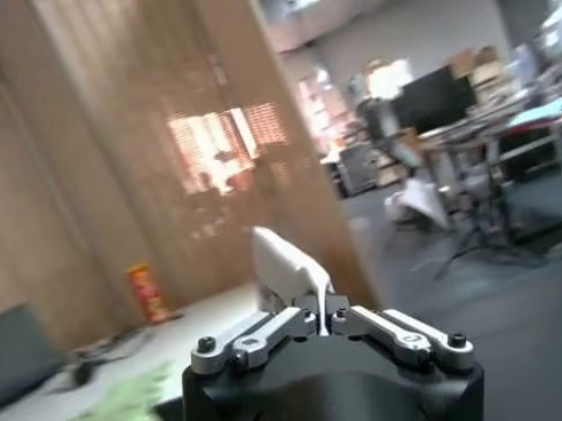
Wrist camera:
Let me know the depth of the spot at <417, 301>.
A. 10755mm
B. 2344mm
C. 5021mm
B.
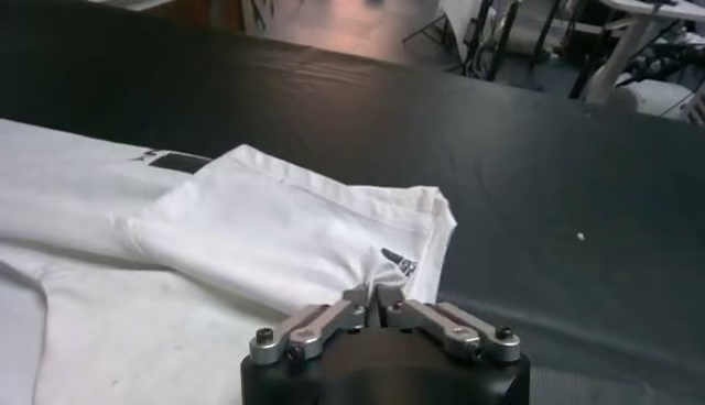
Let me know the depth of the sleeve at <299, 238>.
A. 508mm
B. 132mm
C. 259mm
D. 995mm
C.
